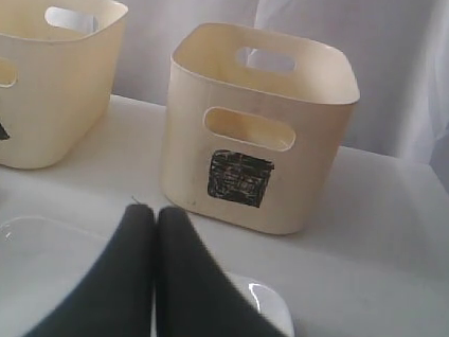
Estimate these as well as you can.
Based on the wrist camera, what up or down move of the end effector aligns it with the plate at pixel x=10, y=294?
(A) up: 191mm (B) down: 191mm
(B) down: 191mm
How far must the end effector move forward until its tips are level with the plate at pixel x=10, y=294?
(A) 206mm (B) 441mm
(A) 206mm
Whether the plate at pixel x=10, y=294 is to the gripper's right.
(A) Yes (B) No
(B) No
